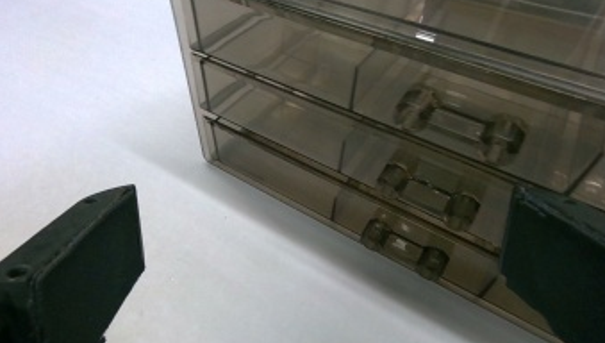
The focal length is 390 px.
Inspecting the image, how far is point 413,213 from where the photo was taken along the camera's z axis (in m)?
0.156

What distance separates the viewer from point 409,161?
0.140m

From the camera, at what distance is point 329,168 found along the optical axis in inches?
6.56

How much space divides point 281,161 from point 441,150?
2.99 inches

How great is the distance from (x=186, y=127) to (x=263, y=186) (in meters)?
0.072

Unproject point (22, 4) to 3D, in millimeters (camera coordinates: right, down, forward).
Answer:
(-261, -156, 348)

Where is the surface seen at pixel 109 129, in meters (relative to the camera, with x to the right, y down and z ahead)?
(-0.120, -0.026, 0.235)

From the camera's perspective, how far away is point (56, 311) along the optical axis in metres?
0.060

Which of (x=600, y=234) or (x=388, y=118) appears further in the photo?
(x=388, y=118)

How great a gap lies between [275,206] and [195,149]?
64 mm

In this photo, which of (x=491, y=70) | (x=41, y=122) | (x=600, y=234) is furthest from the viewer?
(x=41, y=122)

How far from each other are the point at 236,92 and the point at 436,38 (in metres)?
0.087

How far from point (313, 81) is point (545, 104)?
7.3 cm

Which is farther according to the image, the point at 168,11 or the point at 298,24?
the point at 168,11

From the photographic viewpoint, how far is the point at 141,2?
13.88 inches

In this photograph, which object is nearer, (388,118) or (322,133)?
(388,118)

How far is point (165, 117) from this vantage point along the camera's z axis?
0.245 metres

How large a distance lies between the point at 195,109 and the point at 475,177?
13.0cm

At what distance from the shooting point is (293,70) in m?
0.144

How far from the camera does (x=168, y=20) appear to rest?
13.01 inches

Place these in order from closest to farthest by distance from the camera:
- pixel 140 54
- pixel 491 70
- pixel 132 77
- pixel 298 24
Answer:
pixel 491 70
pixel 298 24
pixel 132 77
pixel 140 54

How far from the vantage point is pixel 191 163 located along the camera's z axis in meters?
0.218

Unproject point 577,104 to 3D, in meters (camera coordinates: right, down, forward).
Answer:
(0.069, -0.017, 0.100)
